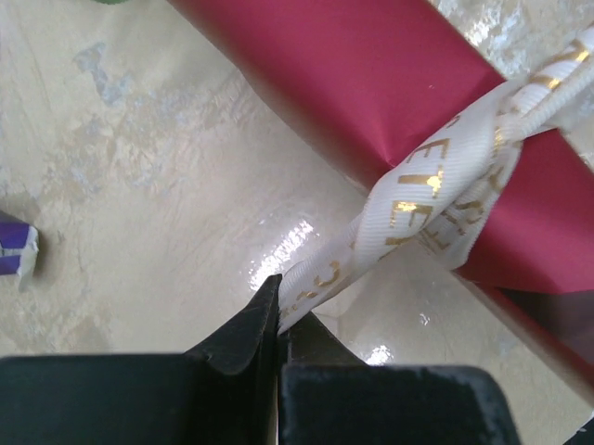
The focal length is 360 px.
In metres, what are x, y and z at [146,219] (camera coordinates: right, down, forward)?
(-0.128, -0.005, 0.295)

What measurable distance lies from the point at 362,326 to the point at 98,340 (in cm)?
22.5

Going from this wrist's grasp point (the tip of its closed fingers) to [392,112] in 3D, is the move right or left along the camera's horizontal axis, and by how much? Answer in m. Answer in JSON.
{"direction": "right", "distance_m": 0.031}

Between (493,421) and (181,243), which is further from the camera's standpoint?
(181,243)

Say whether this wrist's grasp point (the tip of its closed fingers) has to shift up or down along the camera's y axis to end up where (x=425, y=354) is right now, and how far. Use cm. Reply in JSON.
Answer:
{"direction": "down", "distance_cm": 6.6}

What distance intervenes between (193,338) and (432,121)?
10.26 inches

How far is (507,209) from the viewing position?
0.091 m

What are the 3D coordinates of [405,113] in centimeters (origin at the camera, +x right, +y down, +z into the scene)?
(2.6, -2.8, 9.1)

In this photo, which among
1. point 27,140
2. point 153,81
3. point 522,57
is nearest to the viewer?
point 522,57

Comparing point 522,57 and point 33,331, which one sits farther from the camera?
point 33,331

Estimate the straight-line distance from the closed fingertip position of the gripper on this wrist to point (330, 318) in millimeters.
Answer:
129

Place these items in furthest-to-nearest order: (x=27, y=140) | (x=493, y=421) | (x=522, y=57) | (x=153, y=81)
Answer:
(x=27, y=140), (x=153, y=81), (x=522, y=57), (x=493, y=421)

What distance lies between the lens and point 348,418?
0.100 ft

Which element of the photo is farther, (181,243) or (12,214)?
(12,214)

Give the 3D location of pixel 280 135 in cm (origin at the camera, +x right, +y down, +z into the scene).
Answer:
(-1.7, -6.6, 26.8)

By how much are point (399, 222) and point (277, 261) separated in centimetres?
19.9

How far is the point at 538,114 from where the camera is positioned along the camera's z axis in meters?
0.078

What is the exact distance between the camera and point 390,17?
91 millimetres

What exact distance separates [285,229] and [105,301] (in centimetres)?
17.1

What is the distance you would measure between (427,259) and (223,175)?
16.3cm

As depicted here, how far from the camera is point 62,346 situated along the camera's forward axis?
31.6 centimetres

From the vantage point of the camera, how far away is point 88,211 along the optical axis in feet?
1.003

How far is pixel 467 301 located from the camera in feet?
0.805

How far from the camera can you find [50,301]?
31.7 cm

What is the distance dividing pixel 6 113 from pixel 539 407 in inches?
19.04

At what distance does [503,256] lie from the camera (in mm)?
95

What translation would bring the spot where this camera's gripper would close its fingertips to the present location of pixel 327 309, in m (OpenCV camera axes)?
(0.026, 0.037, 0.118)
